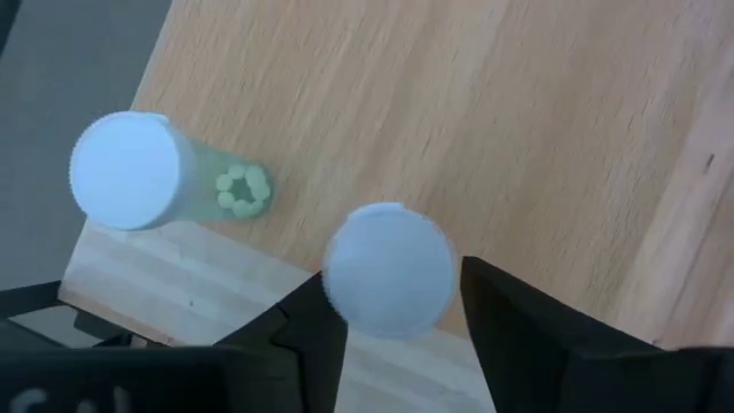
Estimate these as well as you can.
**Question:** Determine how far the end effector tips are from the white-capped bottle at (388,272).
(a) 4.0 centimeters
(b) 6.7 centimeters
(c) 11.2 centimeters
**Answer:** a

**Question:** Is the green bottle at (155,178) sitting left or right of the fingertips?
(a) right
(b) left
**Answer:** b

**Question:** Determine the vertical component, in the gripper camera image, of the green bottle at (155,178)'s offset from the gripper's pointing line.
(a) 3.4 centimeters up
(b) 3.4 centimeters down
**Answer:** a

